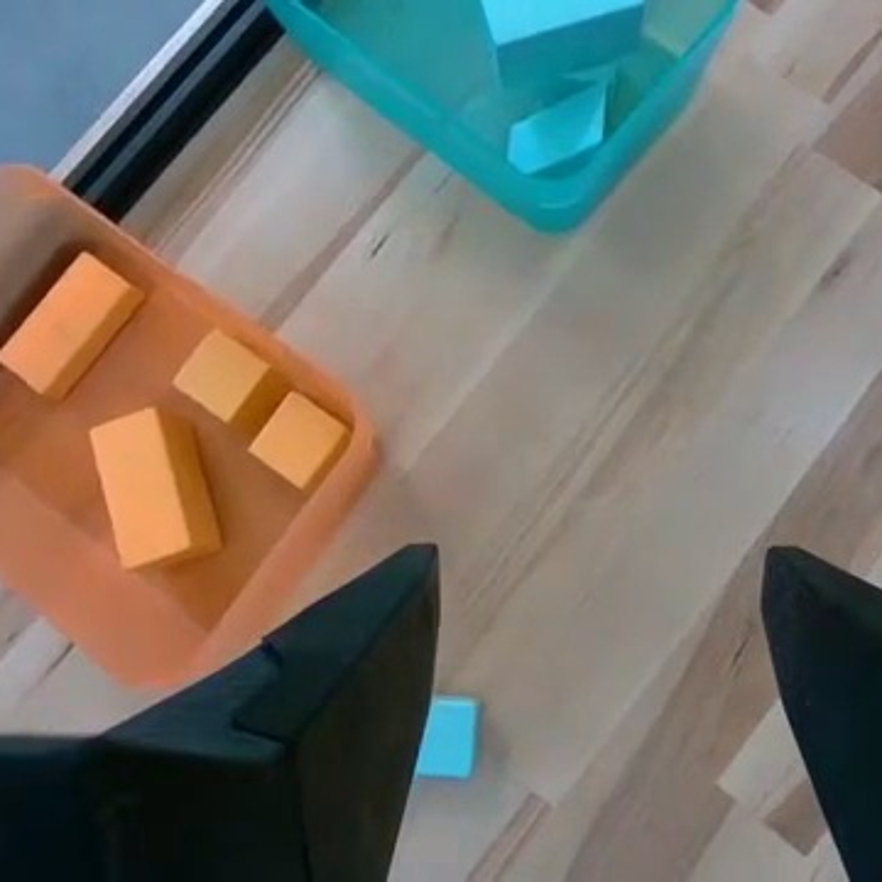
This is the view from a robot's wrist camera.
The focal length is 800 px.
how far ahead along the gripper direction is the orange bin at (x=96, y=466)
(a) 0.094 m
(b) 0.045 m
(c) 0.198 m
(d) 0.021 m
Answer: (c)
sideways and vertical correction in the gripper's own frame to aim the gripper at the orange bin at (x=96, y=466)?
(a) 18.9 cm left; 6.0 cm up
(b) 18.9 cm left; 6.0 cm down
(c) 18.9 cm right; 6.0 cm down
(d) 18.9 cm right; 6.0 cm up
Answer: (b)
